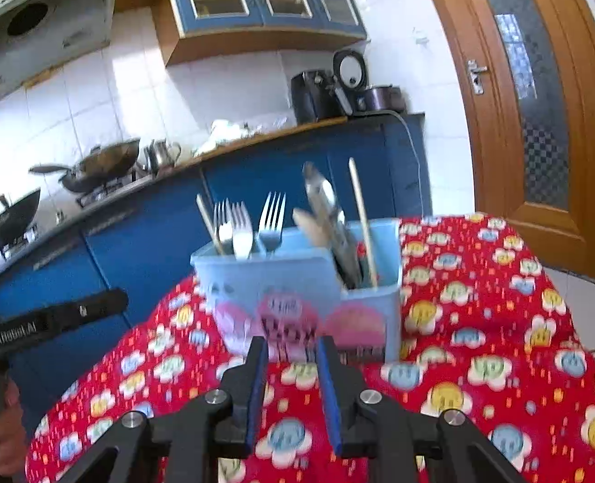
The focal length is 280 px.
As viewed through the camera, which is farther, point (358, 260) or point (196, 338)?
point (196, 338)

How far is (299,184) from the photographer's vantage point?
956 mm

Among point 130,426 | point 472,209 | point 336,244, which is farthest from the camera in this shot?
point 472,209

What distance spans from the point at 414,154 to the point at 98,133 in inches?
60.13

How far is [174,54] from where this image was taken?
92.4cm

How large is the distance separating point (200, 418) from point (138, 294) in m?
0.76

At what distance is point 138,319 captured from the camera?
696 millimetres

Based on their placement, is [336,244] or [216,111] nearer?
[336,244]

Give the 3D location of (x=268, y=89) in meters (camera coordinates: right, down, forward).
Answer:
(-0.146, -0.825, 1.348)

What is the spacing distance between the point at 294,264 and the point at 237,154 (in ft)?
2.23

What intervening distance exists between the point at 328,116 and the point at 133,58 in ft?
3.18

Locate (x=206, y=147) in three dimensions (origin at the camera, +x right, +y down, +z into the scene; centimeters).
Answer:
(-29.4, -31.5, 85.4)

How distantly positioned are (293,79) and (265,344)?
4.530 ft

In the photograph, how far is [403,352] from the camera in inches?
9.61

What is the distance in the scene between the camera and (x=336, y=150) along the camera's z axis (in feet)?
3.41

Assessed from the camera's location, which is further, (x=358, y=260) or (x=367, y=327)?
(x=358, y=260)

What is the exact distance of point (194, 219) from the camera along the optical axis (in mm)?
762

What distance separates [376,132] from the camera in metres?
1.15

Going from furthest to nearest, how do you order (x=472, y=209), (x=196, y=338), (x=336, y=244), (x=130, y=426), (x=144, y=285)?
(x=472, y=209)
(x=144, y=285)
(x=196, y=338)
(x=336, y=244)
(x=130, y=426)

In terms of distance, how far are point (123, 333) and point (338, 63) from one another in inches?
62.47

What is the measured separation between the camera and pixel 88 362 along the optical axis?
1.967ft

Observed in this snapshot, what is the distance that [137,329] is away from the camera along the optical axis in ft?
1.20

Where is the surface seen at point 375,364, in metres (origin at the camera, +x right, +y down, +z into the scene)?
(0.069, 0.105, 0.219)
